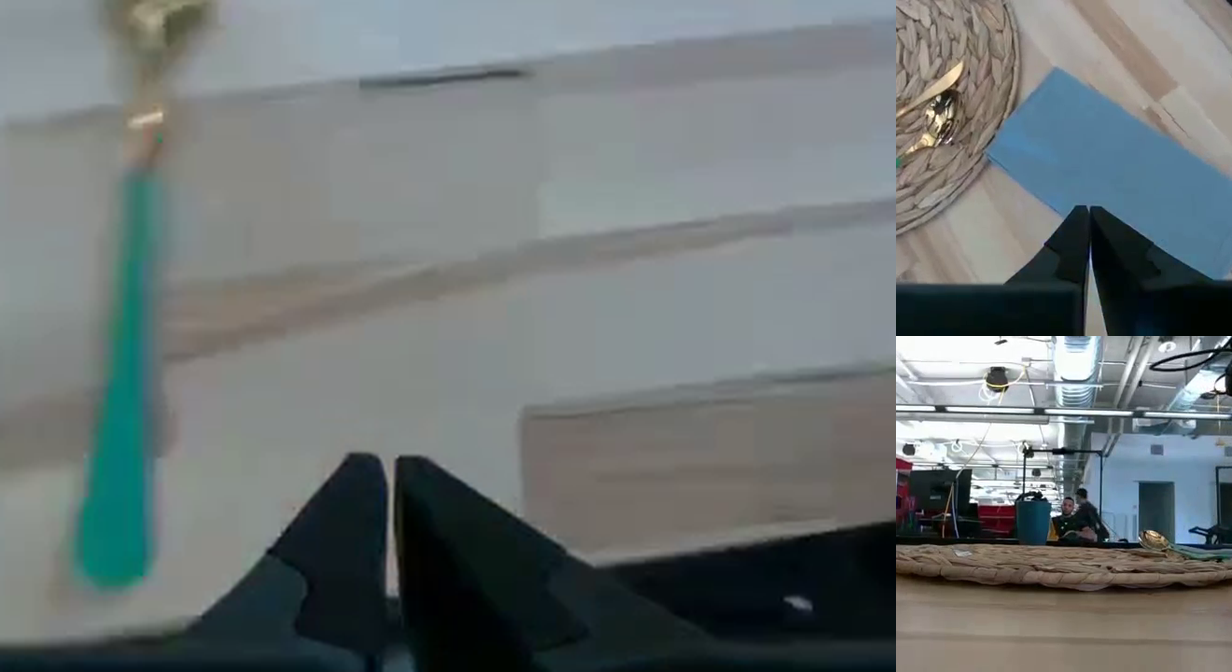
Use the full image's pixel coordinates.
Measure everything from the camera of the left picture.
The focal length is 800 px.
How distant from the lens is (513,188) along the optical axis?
0.652 ft

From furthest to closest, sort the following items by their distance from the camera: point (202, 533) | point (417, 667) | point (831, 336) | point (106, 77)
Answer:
1. point (831, 336)
2. point (202, 533)
3. point (106, 77)
4. point (417, 667)

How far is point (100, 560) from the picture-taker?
7.79 inches

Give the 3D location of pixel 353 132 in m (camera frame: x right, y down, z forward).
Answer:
(-0.023, -0.048, 0.186)

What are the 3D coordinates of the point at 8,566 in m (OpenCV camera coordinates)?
(-0.115, 0.061, 0.192)

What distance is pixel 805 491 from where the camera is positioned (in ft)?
0.788

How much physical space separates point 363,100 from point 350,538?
132mm

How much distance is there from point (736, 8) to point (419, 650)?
0.172 metres

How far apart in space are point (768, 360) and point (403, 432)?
0.100m

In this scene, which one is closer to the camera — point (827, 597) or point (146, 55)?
point (146, 55)

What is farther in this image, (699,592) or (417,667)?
(699,592)

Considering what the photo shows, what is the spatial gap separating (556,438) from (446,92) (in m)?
0.094

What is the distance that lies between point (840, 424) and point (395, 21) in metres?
0.162

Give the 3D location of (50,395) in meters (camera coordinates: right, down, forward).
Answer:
(-0.098, 0.014, 0.184)

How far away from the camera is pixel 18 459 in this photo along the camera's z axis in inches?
7.35

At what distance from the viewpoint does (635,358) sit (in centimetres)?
21.7

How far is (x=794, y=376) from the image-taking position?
0.229m

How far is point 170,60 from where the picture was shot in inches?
6.79

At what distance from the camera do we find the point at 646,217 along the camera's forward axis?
0.208 meters

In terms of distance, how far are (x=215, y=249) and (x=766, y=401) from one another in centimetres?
15.2

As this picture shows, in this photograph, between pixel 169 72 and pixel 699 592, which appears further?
pixel 699 592

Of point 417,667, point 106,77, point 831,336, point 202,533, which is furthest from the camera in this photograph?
point 831,336

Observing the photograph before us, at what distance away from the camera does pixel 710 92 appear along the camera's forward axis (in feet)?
0.668
